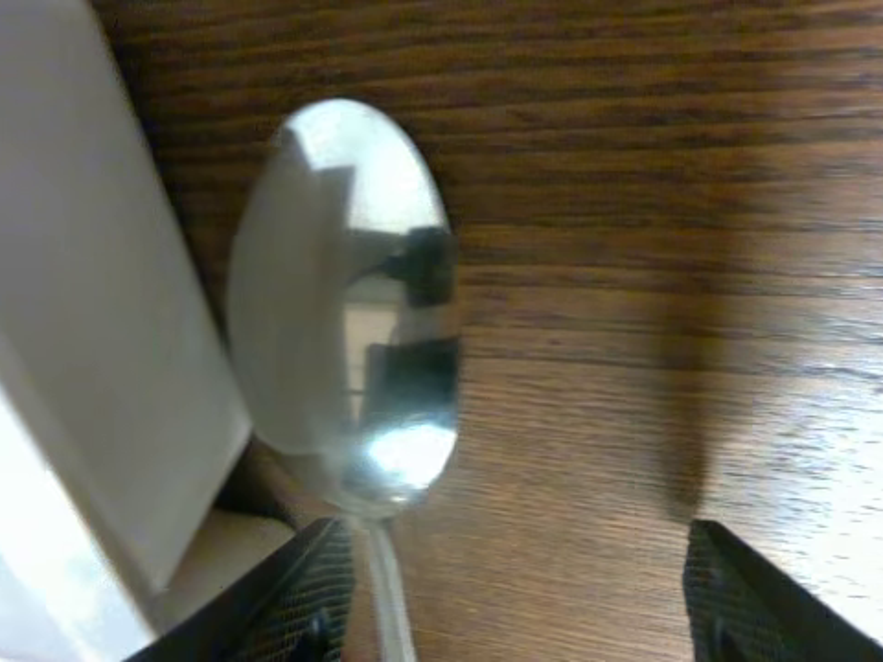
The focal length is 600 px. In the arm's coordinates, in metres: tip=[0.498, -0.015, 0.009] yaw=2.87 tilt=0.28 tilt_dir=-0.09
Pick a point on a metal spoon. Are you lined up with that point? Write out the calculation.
Metal spoon: pixel (343, 254)
Going straight down, the gripper lands at: (533, 485)
Offset right in the picture: about -0.030 m
Offset up in the picture: about 0.043 m
Picture right, in the arm's axes = (cos(yaw), sin(yaw)) = (cos(2.87), sin(2.87)) = (-0.963, 0.268)
Picture up, in the arm's axes = (-sin(yaw), cos(yaw)) = (-0.268, -0.963)
Move = offset right * picture right + offset up * picture up = -0.030 * (-0.963, 0.268) + 0.043 * (-0.268, -0.963) = (0.017, -0.049) m
Target = tip + move = (0.498, -0.015) + (0.017, -0.049) = (0.515, -0.064) m
Distance to move = sqrt(0.017^2 + (-0.049)^2) = 0.052 m
Lined up (within 0.02 m)? 0.052 >= 0.02, so no
